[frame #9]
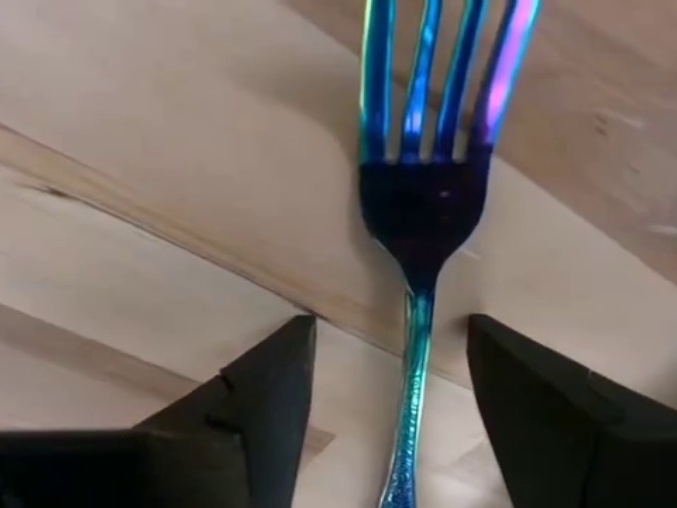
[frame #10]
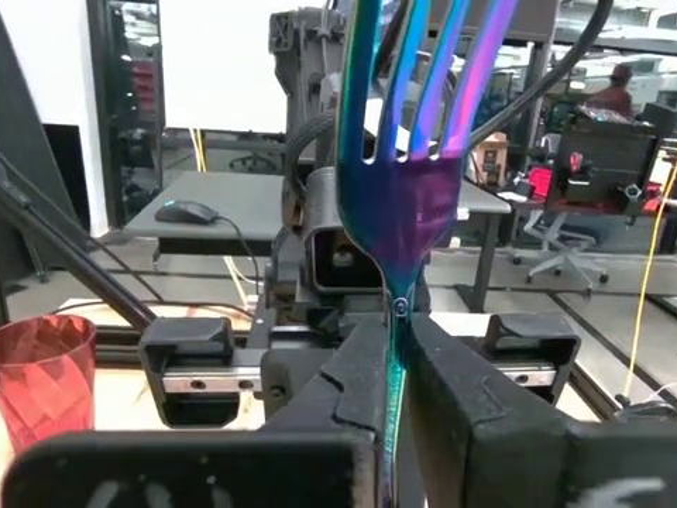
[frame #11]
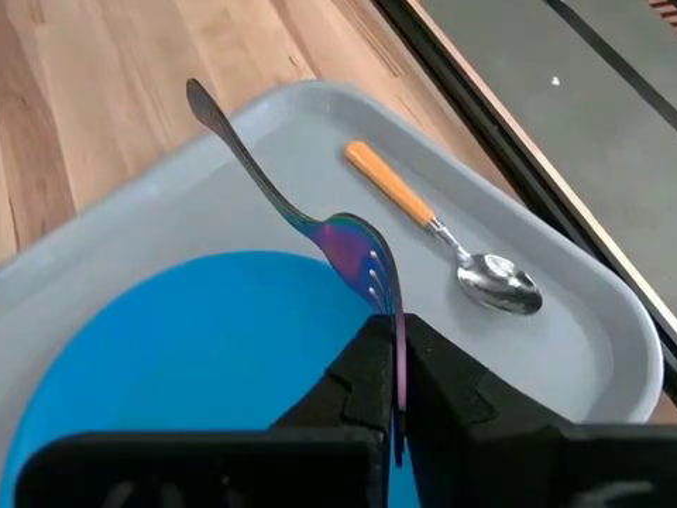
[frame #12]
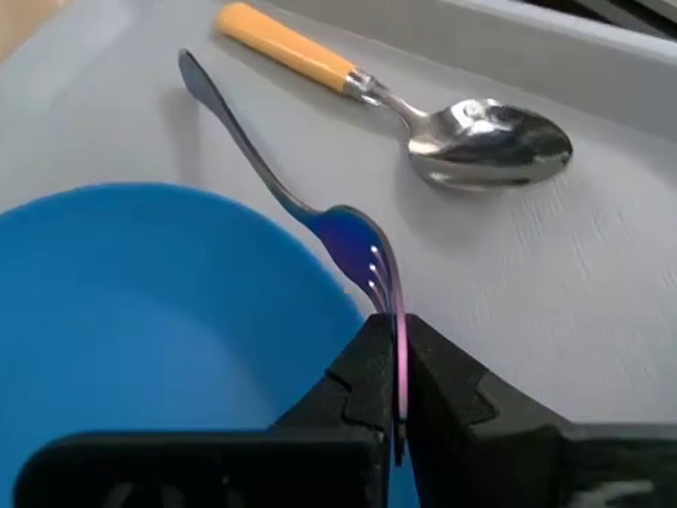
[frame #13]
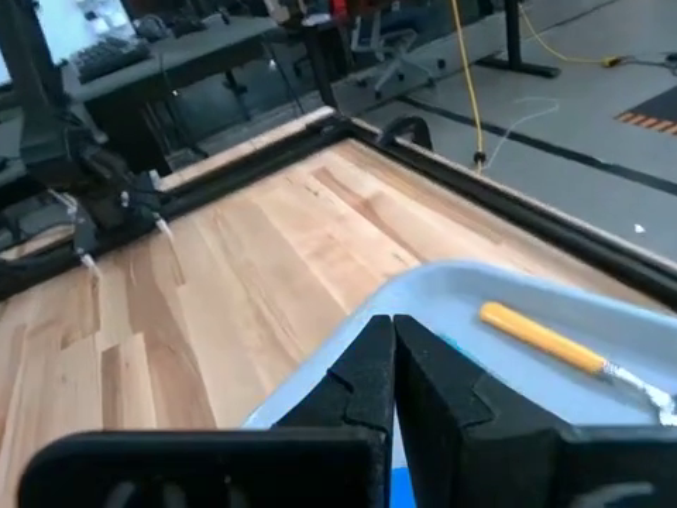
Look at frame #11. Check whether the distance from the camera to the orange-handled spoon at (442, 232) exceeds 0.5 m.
No
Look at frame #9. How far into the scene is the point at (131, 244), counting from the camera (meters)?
0.102 m
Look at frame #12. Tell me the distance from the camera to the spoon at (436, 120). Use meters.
0.178 m
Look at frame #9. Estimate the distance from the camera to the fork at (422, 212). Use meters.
0.091 m
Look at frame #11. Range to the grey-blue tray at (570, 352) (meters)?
0.302 m
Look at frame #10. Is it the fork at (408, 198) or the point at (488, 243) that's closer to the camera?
The fork at (408, 198)
